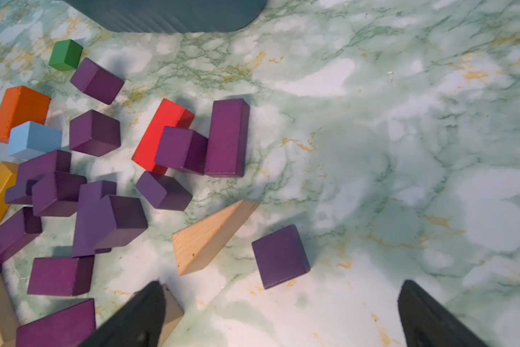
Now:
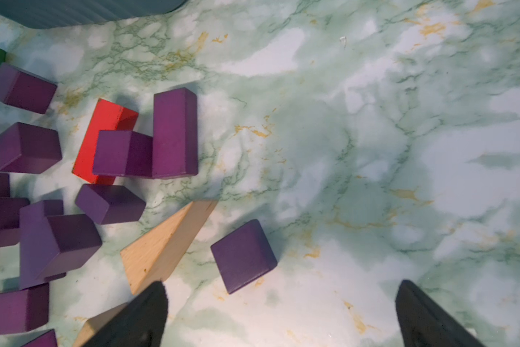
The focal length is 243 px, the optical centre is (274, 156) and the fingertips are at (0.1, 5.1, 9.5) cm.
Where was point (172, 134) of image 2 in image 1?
[226, 137]
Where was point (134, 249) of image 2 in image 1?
[186, 234]
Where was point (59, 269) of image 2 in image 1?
[108, 244]
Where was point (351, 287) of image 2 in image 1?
[379, 301]
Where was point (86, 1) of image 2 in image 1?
[164, 15]
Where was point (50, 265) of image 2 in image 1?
[107, 238]
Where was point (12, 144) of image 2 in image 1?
[84, 128]
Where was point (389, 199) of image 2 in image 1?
[423, 224]
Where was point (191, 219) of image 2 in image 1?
[237, 216]
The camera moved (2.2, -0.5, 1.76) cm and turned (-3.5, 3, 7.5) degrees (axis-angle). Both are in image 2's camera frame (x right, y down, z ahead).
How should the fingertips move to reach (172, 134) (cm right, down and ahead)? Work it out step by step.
Same point in image 1: (226, 137)
Lens distortion: small
Corrected for the turn = (226, 137) rotated by (3.5, -3, -7.5) degrees = (209, 129)
Parallax in x = 209 - 172 = 37 px
Pixels from centre = 209 - 274 = -65 px
Depth = (focal length * move right - pixels from centre * move ahead) / parallax = (243 * 2.2 - (-65) * 1.76) / 37 = (534.6 - (-114.4)) / 37 = 649 / 37 = 17.5 cm
Right of the camera = (x - centre x) * depth / focal length = (172 - 274) * 17.5 / 243 = -7.3 cm
Down from the camera = (y - centre y) * depth / focal length = (134 - 156) * 17.5 / 243 = -1.6 cm
Offset = (right, down, depth) - fingertips = (-7.3, -1.6, 17.5) - (0.1, 5.1, 9.5) = (-7.4, -6.7, 8.0) cm
Between the fingers? no
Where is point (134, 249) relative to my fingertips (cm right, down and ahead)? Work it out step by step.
Same point in image 1: (186, 234)
Lens distortion: small
Corrected for the turn = (186, 234) rotated by (3.5, -3, -7.5) degrees = (183, 231)
Parallax in x = 183 - 134 = 49 px
Pixels from centre = 183 - 274 = -91 px
Depth = (focal length * move right - pixels from centre * move ahead) / parallax = (243 * 2.2 - (-91) * 1.76) / 49 = (534.6 - (-160.16)) / 49 = 694.76 / 49 = 14.2 cm
Right of the camera ≈ -8.2 cm
Down from the camera ≈ 5.1 cm
Offset = (right, down, depth) - fingertips = (-8.2, 5.1, 14.2) - (0.1, 5.1, 9.5) = (-8.3, 0.0, 4.7) cm
Between the fingers? no
